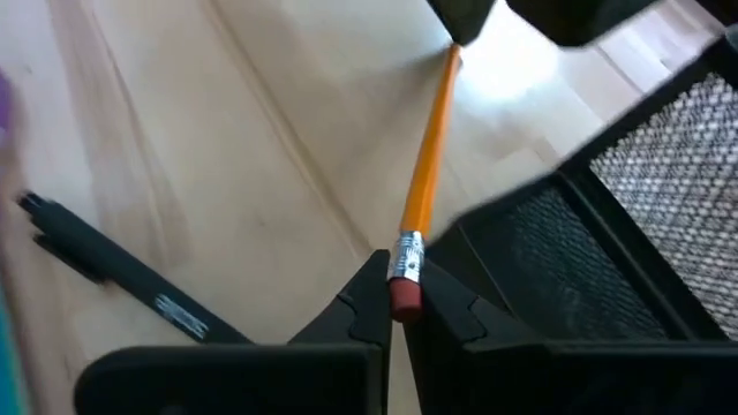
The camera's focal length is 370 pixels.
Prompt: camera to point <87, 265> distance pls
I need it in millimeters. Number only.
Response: 126

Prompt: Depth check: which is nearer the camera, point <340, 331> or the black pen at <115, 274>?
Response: point <340, 331>

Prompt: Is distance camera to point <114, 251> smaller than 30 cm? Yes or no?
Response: yes

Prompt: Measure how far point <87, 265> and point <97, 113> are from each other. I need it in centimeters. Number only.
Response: 6.5

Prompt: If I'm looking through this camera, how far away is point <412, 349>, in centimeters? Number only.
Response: 8.9

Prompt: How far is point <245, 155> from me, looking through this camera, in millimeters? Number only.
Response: 157

